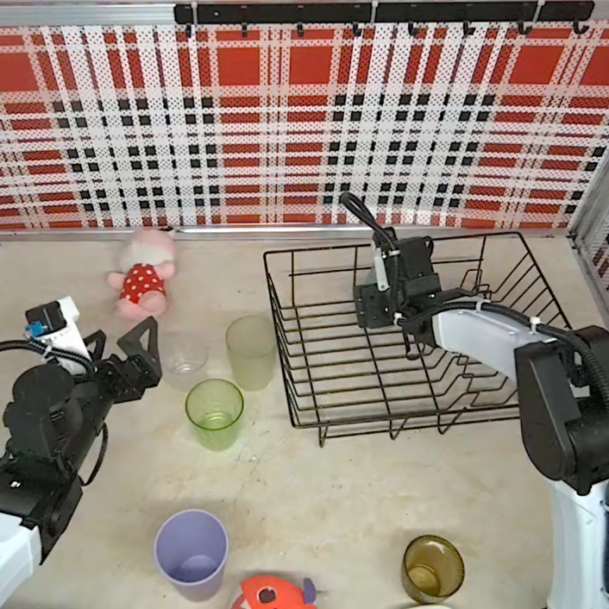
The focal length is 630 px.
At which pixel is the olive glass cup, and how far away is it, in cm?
(432, 570), 83.4 cm
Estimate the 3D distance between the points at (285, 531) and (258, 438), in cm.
14.6
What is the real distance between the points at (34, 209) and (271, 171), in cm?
47.3
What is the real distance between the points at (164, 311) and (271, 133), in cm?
37.0
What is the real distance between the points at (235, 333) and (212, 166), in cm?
37.9
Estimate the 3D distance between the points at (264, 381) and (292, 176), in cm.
41.9
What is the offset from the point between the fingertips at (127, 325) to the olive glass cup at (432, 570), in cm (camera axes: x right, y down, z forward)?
39.5, 32.6, 4.2
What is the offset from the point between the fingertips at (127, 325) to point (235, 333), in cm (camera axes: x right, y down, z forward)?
13.0, 2.0, 16.3
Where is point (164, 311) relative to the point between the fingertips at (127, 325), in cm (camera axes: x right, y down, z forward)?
0.4, -0.9, 29.2
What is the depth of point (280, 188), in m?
1.235
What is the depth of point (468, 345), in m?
0.712
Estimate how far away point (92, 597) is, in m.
0.822
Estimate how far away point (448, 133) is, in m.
1.130
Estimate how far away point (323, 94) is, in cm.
106.3
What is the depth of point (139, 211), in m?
1.267
